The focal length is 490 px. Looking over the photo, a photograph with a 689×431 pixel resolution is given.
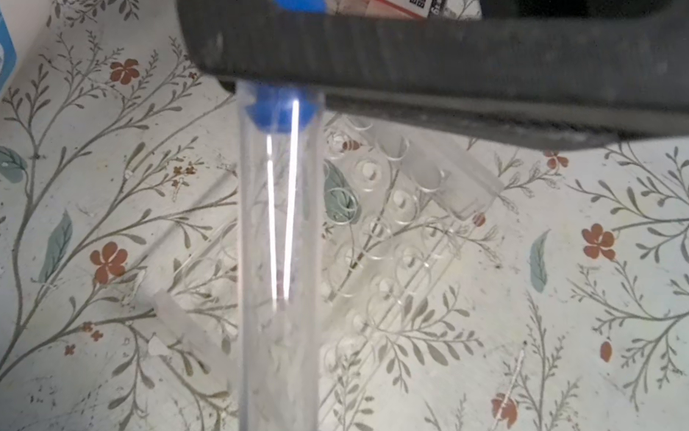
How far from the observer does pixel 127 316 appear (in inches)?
7.59

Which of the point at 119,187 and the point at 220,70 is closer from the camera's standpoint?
the point at 220,70

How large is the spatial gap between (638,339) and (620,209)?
63 mm

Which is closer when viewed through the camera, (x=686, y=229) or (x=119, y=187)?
(x=119, y=187)

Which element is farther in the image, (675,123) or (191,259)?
(191,259)

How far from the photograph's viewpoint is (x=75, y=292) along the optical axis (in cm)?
18.9

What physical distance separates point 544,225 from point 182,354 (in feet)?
0.61

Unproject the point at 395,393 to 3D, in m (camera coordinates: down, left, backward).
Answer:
(0.069, -0.019, -0.216)

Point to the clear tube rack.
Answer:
(401, 219)

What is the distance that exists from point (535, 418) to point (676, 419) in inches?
2.75

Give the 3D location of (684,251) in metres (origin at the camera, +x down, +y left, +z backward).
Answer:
(0.016, -0.172, -0.286)

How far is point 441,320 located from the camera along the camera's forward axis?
0.764ft

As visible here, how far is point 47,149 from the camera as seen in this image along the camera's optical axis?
0.20 meters

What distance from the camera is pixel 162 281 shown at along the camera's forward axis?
0.20 metres

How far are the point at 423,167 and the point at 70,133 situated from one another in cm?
17.1

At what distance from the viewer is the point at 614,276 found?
268mm

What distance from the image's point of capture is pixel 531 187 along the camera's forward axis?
27.2cm

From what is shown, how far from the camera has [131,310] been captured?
194 mm

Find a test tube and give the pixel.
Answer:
[275, 282]
